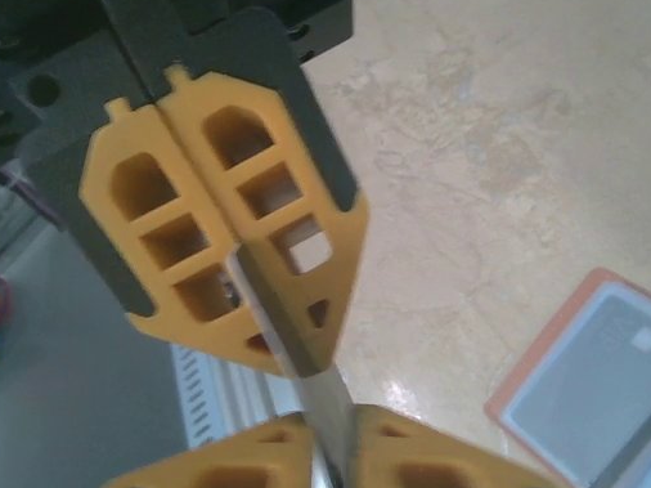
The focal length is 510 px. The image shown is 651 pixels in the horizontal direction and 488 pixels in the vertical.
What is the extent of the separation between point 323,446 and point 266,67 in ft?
0.21

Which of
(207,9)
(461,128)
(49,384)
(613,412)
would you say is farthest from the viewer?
(49,384)

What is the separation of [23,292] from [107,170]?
761mm

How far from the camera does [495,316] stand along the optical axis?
12.11 inches

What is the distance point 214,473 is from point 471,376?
25.7cm

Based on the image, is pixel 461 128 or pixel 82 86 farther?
pixel 461 128

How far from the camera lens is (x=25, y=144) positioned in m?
0.09

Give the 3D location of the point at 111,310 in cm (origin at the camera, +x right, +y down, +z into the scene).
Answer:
(-24.0, 7.5, 56.9)

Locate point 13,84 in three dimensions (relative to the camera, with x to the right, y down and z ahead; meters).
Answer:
(-0.055, -0.028, 0.090)

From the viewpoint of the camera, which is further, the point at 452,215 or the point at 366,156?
the point at 366,156

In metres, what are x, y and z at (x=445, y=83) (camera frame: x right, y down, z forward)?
(0.099, -0.132, 0.415)

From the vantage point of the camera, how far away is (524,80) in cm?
36.9

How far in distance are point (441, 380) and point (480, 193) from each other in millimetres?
130

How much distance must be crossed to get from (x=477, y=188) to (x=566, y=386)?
0.484 feet

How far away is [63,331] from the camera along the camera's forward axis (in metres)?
0.62

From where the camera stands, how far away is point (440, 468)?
7.1 centimetres

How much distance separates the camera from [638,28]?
1.086ft

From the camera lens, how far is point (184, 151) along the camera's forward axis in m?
0.09

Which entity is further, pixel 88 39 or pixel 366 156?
pixel 366 156

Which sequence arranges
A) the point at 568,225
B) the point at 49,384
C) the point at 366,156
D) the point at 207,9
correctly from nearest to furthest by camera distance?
the point at 207,9 → the point at 568,225 → the point at 366,156 → the point at 49,384

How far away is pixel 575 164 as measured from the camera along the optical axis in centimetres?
31.8

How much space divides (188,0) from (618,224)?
27.9cm

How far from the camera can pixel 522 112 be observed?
35.8 centimetres
